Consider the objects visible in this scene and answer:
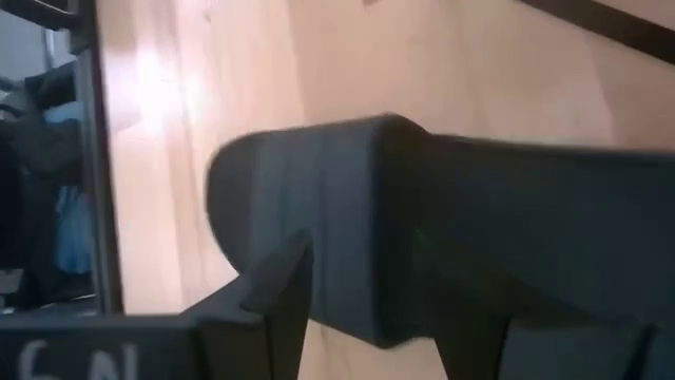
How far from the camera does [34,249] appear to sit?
63.2 cm

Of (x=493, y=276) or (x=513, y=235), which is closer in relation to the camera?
(x=493, y=276)

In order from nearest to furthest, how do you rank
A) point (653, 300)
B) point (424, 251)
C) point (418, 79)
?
1. point (424, 251)
2. point (653, 300)
3. point (418, 79)

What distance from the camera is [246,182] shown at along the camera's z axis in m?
0.171

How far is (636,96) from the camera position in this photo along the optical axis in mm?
133

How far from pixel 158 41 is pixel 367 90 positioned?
0.606ft

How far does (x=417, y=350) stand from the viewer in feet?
0.547

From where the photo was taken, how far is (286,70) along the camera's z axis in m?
0.209

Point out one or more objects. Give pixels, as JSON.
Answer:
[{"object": "black slide", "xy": [443, 232]}]

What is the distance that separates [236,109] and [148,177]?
0.321ft

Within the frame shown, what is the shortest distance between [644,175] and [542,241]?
0.042 metres

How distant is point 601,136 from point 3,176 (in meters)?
0.819

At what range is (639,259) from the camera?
12.5 cm

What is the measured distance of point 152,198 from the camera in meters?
0.258

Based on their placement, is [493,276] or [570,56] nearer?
[493,276]

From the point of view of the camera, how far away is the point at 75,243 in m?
0.624

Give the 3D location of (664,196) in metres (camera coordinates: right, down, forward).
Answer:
(0.119, 0.002, 0.122)

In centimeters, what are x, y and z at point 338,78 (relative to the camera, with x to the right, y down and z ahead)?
(0.1, -6.3, 19.3)
